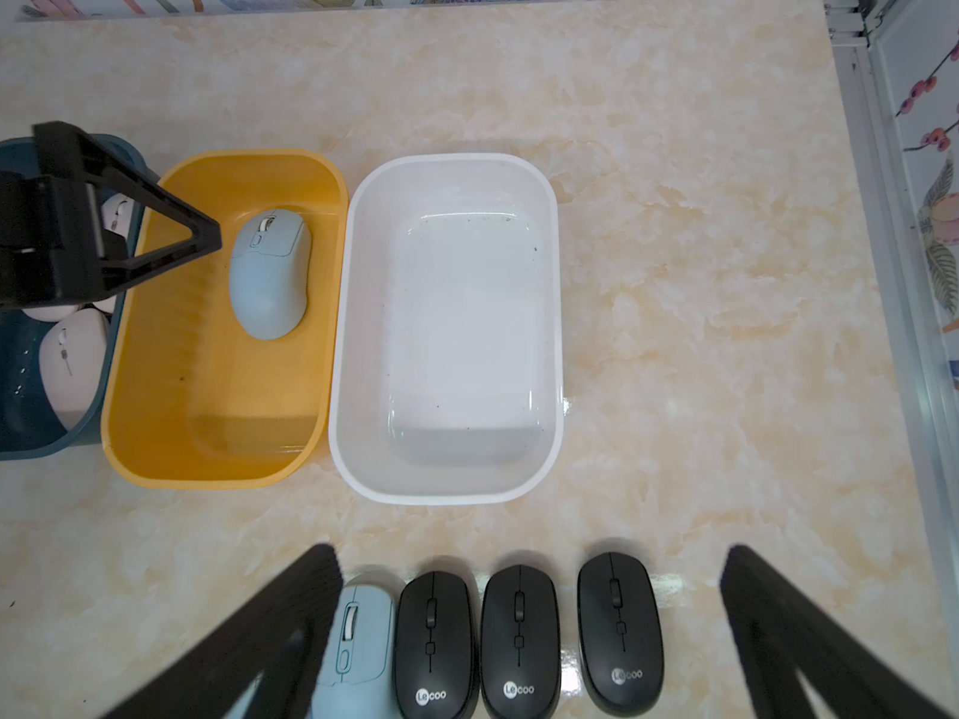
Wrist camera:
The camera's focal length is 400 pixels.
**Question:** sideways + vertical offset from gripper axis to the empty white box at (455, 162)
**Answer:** 6.3 cm to the left, 6.6 cm up

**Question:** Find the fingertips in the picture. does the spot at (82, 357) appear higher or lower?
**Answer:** higher

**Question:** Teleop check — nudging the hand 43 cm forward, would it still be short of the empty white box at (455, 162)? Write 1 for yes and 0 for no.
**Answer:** 0

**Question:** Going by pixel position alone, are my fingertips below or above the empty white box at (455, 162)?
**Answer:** below

